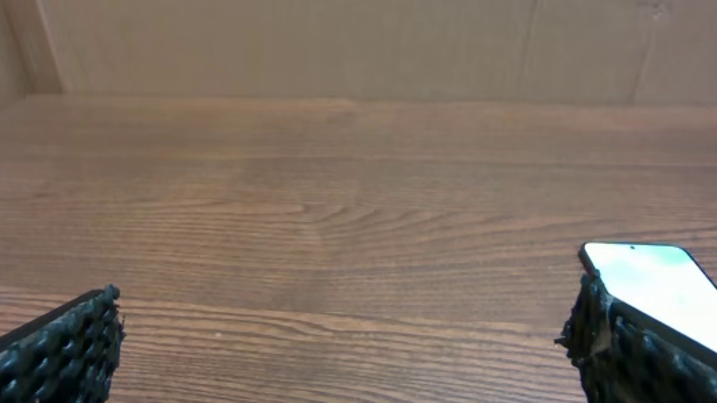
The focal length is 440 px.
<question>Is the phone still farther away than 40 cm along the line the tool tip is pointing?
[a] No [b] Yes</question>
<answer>a</answer>
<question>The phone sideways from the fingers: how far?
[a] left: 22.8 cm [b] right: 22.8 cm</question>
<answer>b</answer>
